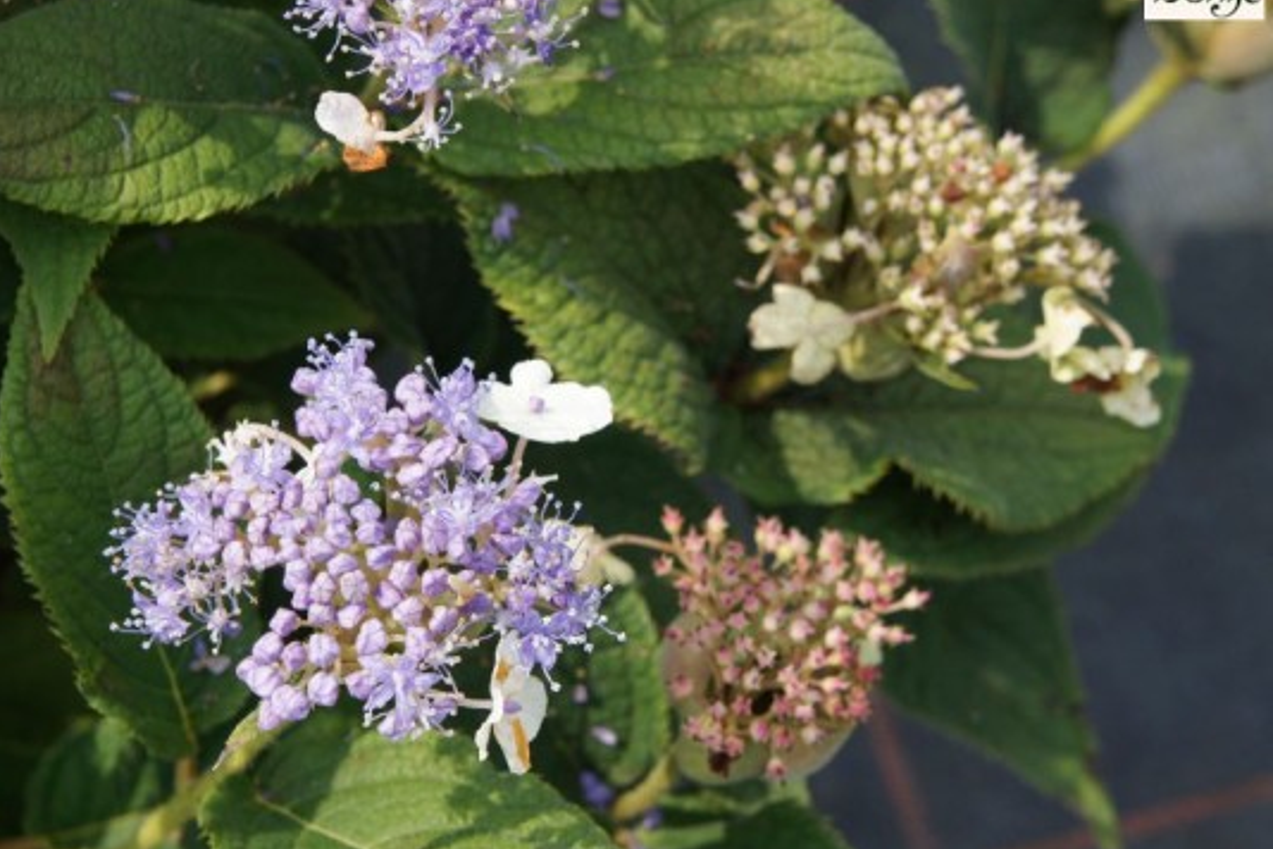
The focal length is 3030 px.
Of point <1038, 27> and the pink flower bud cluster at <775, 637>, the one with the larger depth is point <1038, 27>.
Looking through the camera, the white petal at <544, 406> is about 55.8cm away.
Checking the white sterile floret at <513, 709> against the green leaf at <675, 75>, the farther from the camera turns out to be the green leaf.
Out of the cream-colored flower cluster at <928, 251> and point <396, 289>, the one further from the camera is point <396, 289>.
